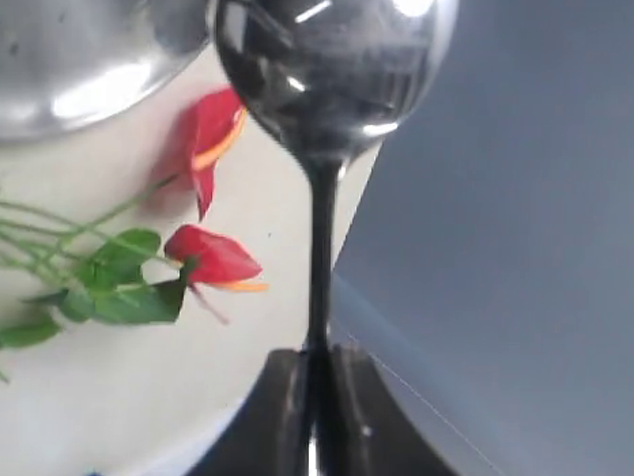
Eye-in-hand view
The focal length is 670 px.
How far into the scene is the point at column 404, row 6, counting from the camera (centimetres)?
10.6 centimetres
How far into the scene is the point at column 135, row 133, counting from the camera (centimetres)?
40.6 centimetres
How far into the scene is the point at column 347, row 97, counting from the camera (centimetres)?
10.9 centimetres
